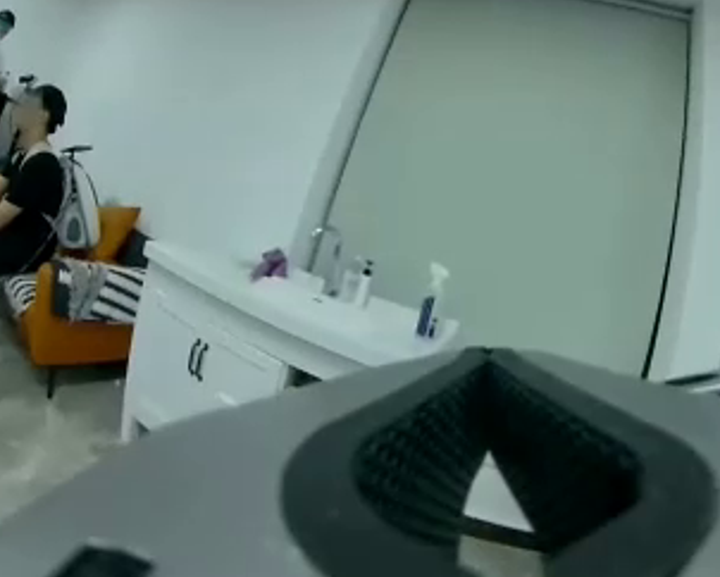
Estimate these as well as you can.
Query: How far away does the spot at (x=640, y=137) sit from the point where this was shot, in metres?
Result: 1.132 m
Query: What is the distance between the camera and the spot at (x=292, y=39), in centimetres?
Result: 166.2 cm
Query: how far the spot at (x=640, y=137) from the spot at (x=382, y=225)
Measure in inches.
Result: 49.2 in
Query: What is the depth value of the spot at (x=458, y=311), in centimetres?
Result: 151.9 cm
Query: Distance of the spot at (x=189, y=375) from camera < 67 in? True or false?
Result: true
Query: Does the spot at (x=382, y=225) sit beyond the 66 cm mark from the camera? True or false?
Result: true
